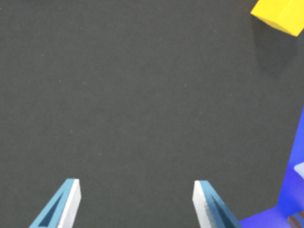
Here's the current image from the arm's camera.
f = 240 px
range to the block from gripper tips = 313 millimetres
